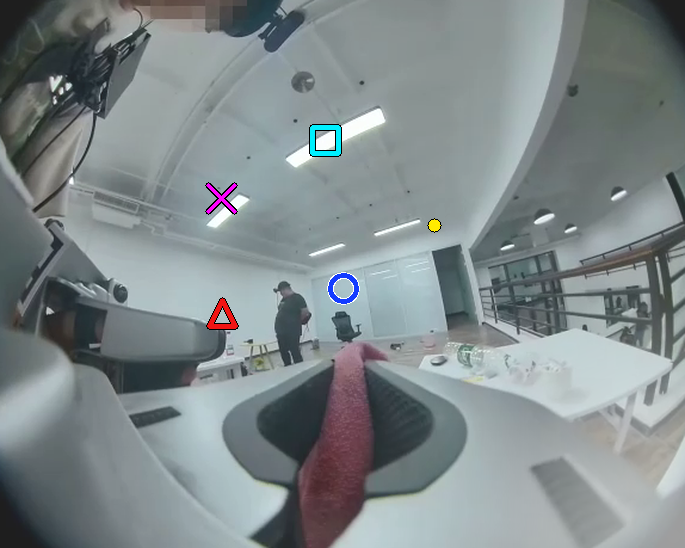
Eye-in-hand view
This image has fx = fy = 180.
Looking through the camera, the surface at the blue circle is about 19.8 ft away.
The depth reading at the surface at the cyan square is 5.3 ft.
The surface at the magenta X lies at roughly 10.9 ft from the camera.
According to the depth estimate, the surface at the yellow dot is 15.4 ft from the camera.
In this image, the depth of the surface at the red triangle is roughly 13.8 ft.
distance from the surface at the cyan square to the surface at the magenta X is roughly 9.8 ft
